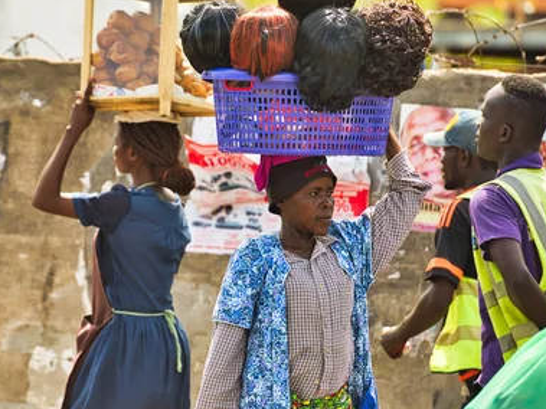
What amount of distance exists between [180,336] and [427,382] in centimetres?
229

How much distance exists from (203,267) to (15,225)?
1004 millimetres

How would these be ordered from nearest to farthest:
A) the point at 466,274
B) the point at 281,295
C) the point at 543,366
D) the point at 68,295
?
the point at 543,366, the point at 281,295, the point at 466,274, the point at 68,295

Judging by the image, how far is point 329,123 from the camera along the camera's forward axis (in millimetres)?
8997

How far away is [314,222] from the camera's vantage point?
9237mm

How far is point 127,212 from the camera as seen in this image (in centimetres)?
1105

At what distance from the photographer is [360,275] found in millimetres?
9614

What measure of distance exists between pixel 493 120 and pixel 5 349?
14.3ft

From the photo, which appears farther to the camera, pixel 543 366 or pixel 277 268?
pixel 277 268

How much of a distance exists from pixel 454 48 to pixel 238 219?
3383cm

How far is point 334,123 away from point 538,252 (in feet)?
3.30

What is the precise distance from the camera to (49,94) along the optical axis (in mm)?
13503

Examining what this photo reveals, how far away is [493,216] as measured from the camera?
9458 mm

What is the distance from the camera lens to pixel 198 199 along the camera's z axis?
1325 centimetres

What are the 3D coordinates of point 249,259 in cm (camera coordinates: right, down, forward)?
(-8, 19, 913)

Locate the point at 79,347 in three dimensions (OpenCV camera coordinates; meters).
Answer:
(-0.83, 0.61, 11.40)

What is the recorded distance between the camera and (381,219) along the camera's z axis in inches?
387

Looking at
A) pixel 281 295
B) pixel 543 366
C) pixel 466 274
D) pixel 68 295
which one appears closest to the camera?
pixel 543 366

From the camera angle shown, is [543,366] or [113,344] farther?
[113,344]

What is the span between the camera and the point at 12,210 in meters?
13.5

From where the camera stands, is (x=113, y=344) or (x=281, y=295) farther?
(x=113, y=344)

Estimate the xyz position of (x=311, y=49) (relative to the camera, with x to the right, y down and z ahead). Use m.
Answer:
(0.13, -0.51, 8.79)

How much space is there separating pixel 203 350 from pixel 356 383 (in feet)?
12.8
